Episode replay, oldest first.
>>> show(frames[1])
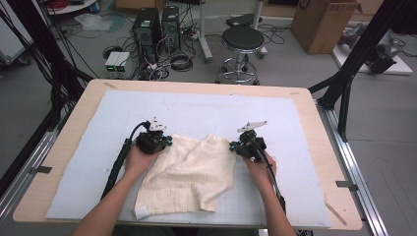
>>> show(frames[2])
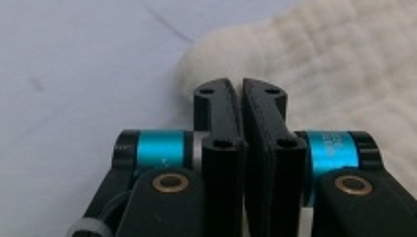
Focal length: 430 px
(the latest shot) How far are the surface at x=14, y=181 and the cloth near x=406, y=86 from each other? about 10.4 centimeters
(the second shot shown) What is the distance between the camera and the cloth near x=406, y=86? about 10.6 centimeters
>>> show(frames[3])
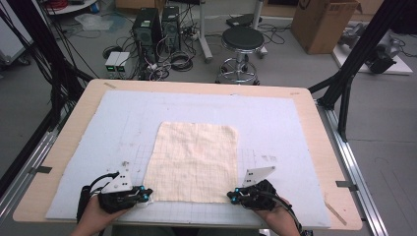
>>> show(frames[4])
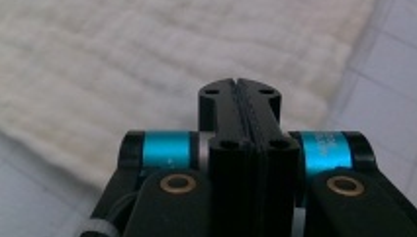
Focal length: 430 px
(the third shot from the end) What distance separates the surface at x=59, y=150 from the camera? about 11.7 centimeters
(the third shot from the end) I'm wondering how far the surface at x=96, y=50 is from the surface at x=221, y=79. about 5.0 centimeters
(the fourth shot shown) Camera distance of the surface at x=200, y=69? about 13.1 centimeters
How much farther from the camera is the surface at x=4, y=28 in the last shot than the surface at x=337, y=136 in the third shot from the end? 5.2 centimeters
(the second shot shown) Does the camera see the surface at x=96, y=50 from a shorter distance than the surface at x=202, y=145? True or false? false
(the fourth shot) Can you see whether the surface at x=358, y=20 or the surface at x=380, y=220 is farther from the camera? the surface at x=358, y=20
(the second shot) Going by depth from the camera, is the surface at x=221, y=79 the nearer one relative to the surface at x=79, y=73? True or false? true
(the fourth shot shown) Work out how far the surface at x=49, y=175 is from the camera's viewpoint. about 11.2 centimeters
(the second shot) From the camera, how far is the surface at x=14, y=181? about 11.4 centimeters
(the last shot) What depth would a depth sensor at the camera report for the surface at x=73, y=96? about 12.4 centimeters
